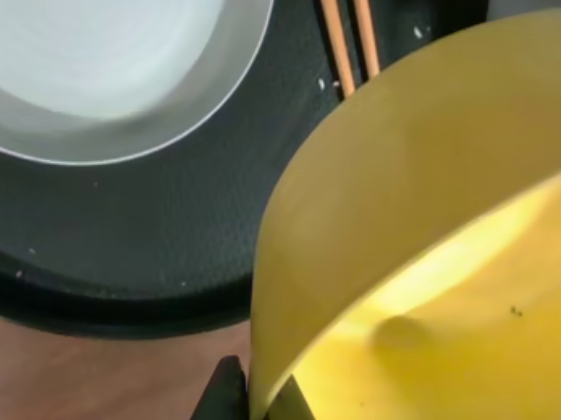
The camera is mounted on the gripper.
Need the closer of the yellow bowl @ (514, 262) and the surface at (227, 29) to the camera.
the yellow bowl @ (514, 262)
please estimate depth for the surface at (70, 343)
approximately 30.4 cm
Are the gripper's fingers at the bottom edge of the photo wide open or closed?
Closed or nearly closed
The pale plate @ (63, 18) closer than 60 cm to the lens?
yes
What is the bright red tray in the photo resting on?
The tray is black, not red, and it rests on a brownish surface.
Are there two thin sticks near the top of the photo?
Yes, there are
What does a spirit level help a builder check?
It shows whether a surface is perfectly horizontal or vertical.
